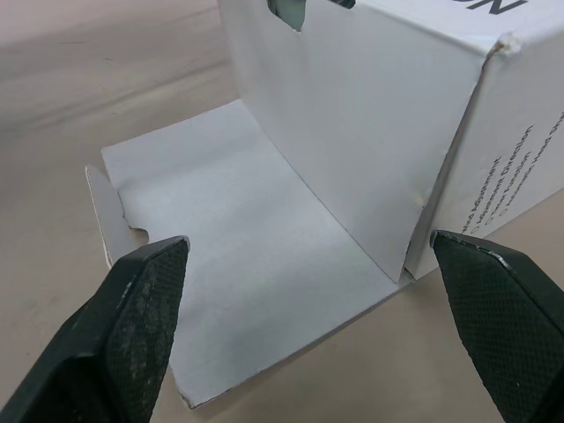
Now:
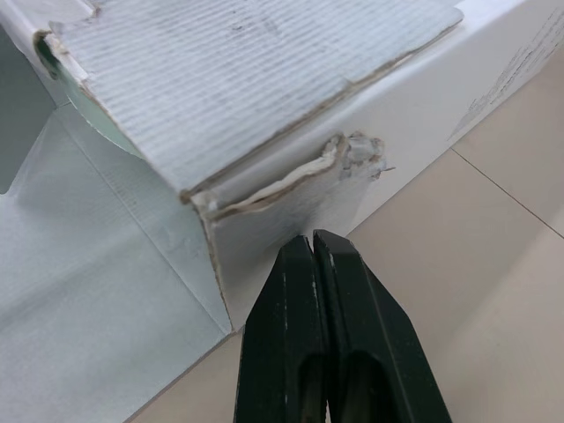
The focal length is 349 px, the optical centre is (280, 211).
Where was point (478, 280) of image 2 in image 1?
out of view
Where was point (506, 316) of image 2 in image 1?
out of view
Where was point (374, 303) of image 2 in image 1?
on the gripper
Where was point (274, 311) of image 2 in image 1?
on the gripper
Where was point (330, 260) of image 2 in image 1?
on the gripper
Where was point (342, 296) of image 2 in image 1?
on the gripper
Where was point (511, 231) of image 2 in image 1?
out of view
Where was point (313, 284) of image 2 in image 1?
on the gripper
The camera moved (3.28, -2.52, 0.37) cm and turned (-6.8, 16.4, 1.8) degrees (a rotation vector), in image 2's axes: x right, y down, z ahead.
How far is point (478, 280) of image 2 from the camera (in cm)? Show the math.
In image 1: out of view, so can't triangulate
Depth ~ 14.3 cm
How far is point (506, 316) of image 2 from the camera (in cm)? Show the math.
In image 1: out of view, so can't triangulate
Depth ~ 13.6 cm
